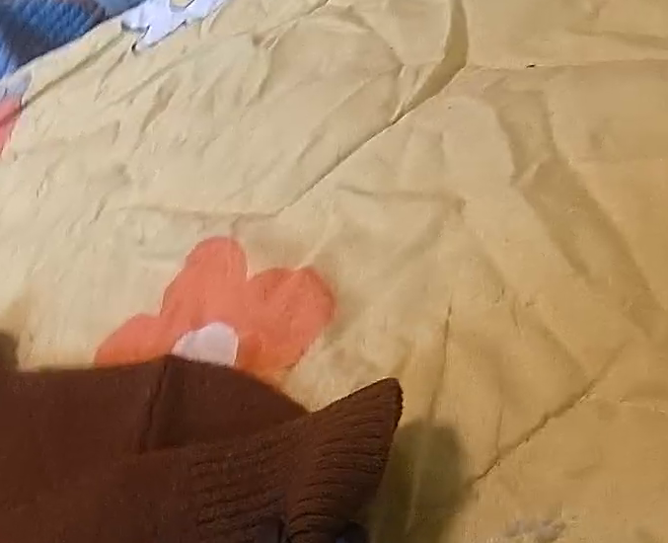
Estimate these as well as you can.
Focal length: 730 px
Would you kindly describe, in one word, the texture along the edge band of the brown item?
Ribbed
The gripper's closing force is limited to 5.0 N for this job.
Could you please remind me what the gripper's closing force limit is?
The gripper's closing force limit is 5.0 N.
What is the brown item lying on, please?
A wrinkled yellow printed fabric
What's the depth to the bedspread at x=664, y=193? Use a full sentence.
Seen from the camera, the bedspread at x=664, y=193 lies at a depth of 189 mm.
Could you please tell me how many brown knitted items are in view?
Just one
